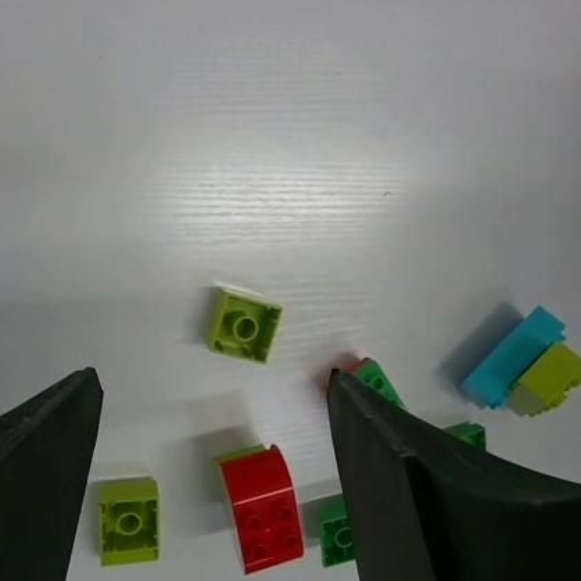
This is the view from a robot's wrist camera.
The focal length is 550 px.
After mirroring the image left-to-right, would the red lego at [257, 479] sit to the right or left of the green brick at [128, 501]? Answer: Left.
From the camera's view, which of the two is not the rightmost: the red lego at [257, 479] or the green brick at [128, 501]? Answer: The green brick.
